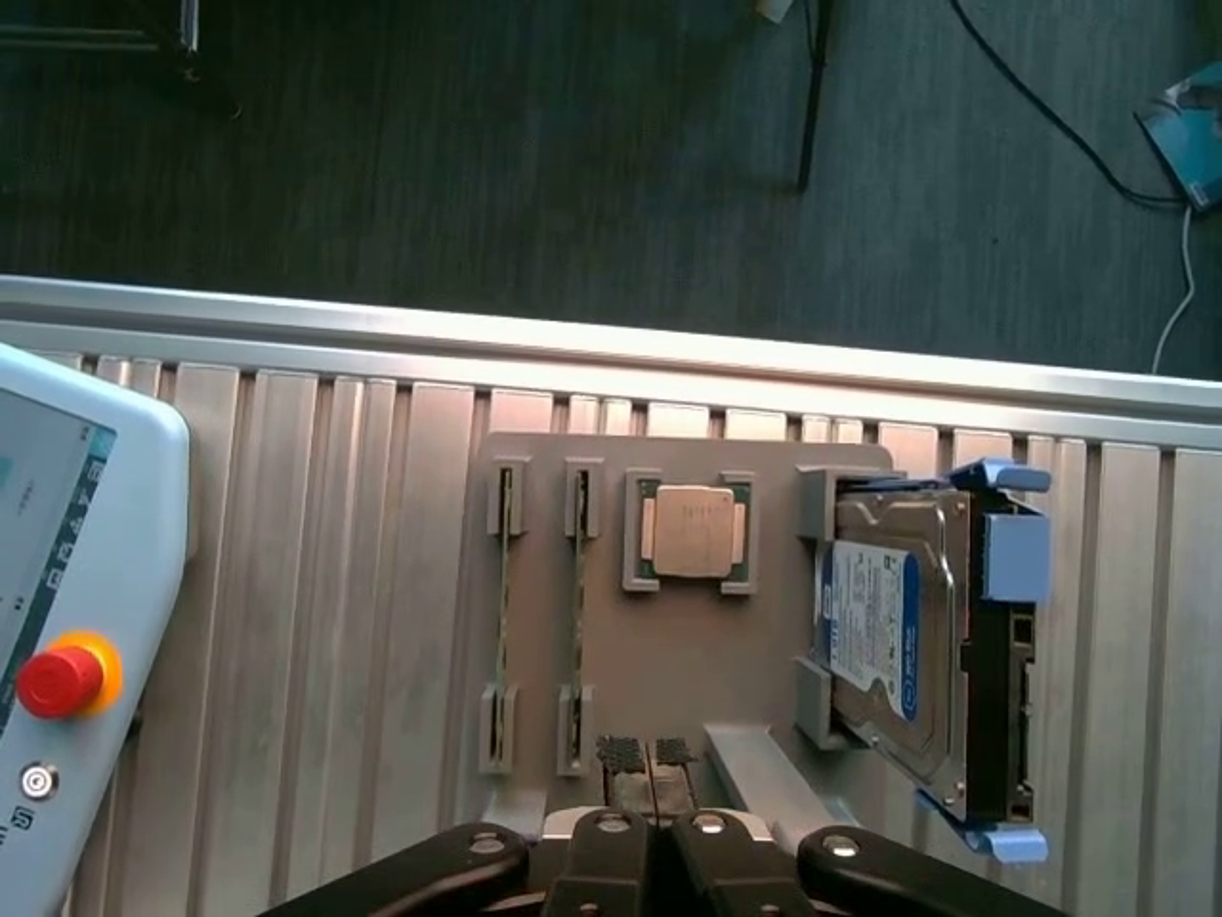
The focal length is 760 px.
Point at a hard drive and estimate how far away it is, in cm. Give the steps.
Position in the image: (927, 644)
Edges: (921, 788), (933, 488)
Apparent span = sqrt((933 - 921)^2 + (788 - 488)^2) = 300 px
Actual span ≈ 10.1 cm
Depth = focal length * actual span / apparent span = 760 * 10.1 / 300 = 25.6 cm
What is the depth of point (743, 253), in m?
1.24
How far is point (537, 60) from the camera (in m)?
1.24
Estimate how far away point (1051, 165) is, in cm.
128.0
